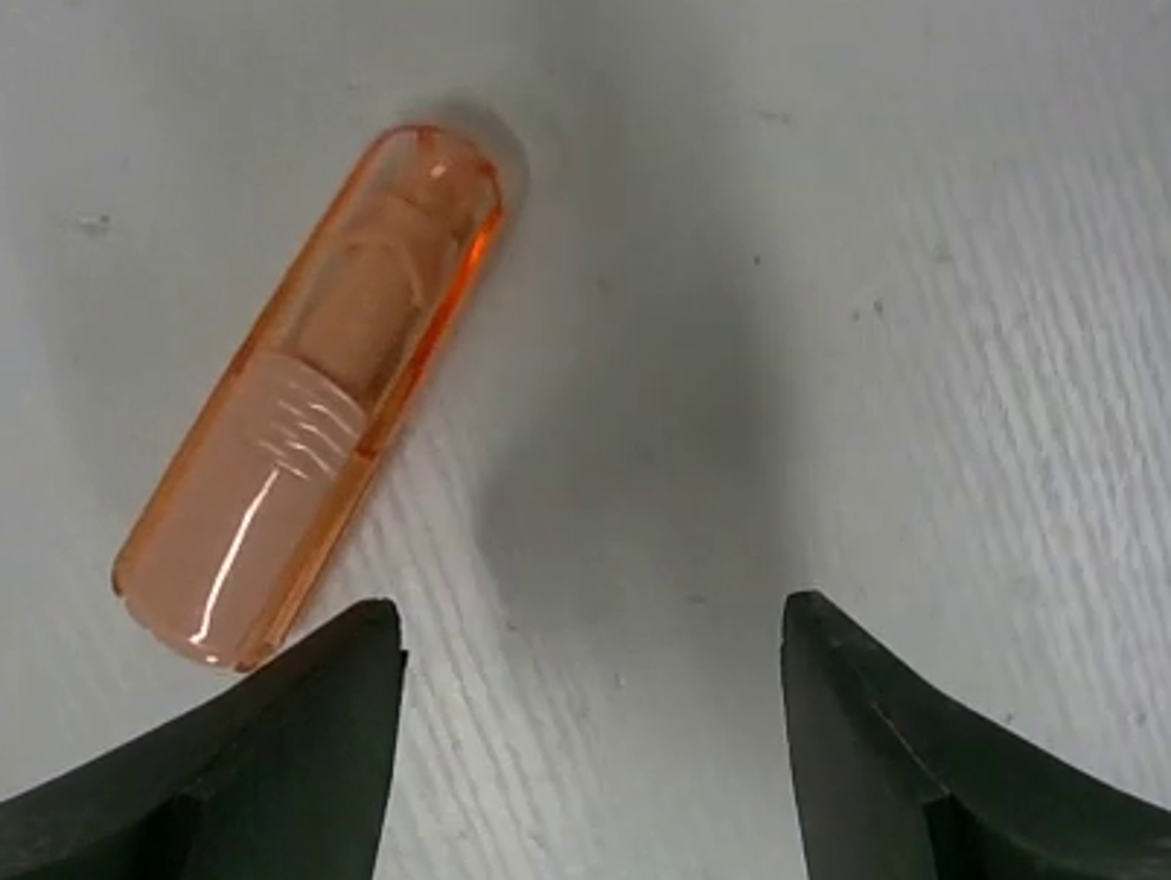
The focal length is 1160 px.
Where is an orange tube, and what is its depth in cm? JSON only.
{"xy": [249, 514], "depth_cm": 16.2}
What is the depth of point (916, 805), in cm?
8.0
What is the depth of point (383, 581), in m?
0.176
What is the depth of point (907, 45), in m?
0.151
